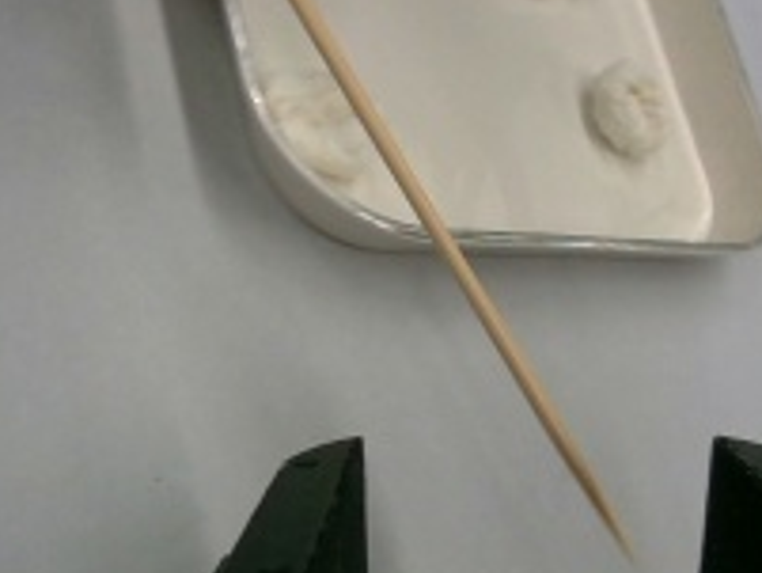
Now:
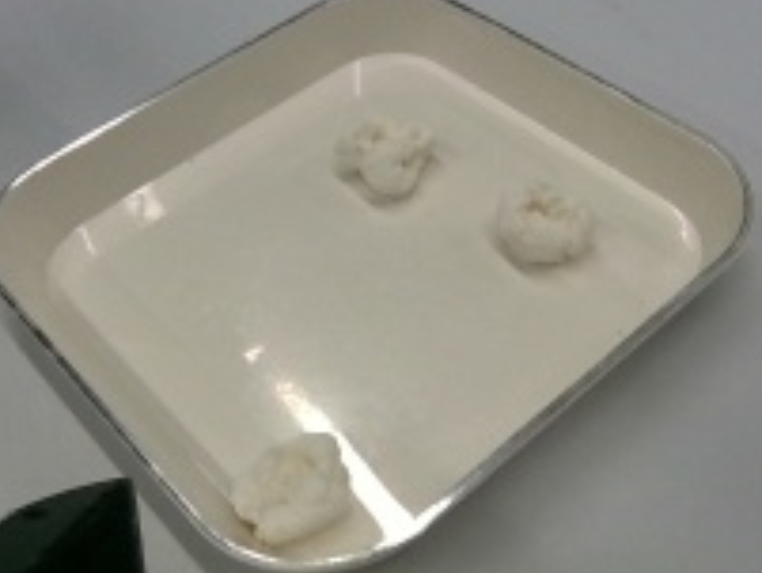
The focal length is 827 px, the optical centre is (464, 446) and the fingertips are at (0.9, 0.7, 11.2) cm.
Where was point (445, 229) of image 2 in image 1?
[552, 45]
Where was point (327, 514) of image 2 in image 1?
[348, 167]
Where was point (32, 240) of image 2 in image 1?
out of view
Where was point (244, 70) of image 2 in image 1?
out of view
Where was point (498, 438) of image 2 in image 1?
[500, 230]
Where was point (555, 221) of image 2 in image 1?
[643, 116]
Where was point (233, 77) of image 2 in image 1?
out of view
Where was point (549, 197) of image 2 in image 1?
[650, 96]
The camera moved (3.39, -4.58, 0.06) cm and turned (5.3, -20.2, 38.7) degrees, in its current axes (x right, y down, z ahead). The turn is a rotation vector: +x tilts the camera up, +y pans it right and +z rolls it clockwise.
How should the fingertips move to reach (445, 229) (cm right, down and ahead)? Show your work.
Match in image 1: (552, 45)
Lens distortion: small
With the camera's turn undone = (552, 45) rotated by (-5.3, 20.2, -38.7) degrees = (577, 55)
Disparity in y = 55 - 229 = -174 px
Pixels from centre = 55 - 446 = -391 px
Depth = (focal length * move down - pixels from centre * move ahead) / disparity = (827 * (-4.58) - (-391) * 0.06) / (-174) = (-3787.66 - (-23.46)) / (-174) = -3764.2 / (-174) = 21.6 cm
Right of the camera = (x - centre x) * depth / focal length = (445 - 464) * 21.6 / 827 = -0.5 cm
Down from the camera = (y - centre y) * depth / focal length = (229 - 446) * 21.6 / 827 = -5.7 cm
Offset = (right, down, depth) - fingertips = (-0.5, -5.7, 21.6) - (0.9, 0.7, 11.2) = (-1.4, -6.4, 10.4) cm
Between the fingers? no
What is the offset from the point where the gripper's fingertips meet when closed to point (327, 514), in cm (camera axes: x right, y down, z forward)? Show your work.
Match in image 1: (348, 167)
Lens distortion: small
With the camera's turn undone = (348, 167) rotated by (-5.3, 20.2, -38.7) degrees = (501, 284)
Disparity in y = 284 - 514 = -230 px
Pixels from centre = 284 - 446 = -162 px
Depth = (focal length * move down - pixels from centre * move ahead) / disparity = (827 * (-4.58) - (-162) * 0.06) / (-230) = (-3787.66 - (-9.72)) / (-230) = -3777.94 / (-230) = 16.4 cm
Right of the camera = (x - centre x) * depth / focal length = (327 - 464) * 16.4 / 827 = -2.7 cm
Down from the camera = (y - centre y) * depth / focal length = (514 - 446) * 16.4 / 827 = 1.3 cm
Offset = (right, down, depth) - fingertips = (-2.7, 1.3, 16.4) - (0.9, 0.7, 11.2) = (-3.6, 0.6, 5.2) cm
Between the fingers? no
